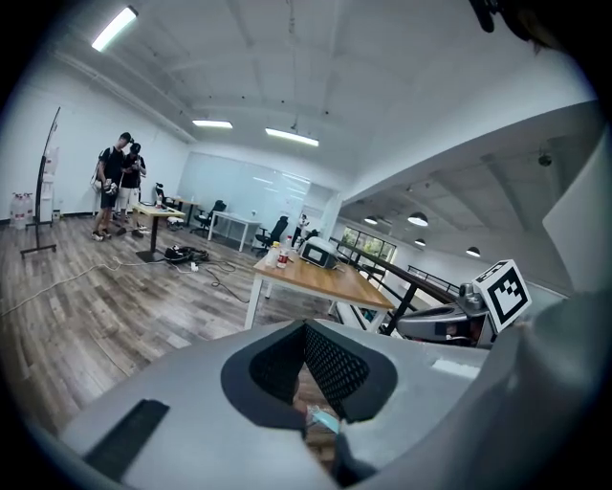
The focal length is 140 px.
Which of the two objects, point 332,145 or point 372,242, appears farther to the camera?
point 372,242

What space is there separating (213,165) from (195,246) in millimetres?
2976

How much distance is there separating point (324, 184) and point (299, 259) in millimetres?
3386

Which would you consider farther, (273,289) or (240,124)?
(240,124)

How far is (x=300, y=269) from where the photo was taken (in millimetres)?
1104

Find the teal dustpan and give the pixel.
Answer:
(324, 420)

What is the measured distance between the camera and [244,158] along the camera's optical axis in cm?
387.0

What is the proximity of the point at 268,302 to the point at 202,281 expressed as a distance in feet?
3.026

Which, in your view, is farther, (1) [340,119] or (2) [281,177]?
(2) [281,177]

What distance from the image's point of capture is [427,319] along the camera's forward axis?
0.154 m

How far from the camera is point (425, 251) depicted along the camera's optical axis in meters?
6.462

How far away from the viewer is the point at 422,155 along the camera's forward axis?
1.176 metres

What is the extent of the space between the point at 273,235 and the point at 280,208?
36.40 inches

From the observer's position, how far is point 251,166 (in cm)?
392.1

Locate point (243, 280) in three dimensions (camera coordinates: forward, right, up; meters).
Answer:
(2.083, -0.958, -0.525)

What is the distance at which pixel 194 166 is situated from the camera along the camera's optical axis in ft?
12.382

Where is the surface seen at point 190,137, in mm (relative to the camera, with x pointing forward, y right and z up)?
(3291, -3763, 3580)

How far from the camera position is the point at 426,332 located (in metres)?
0.145
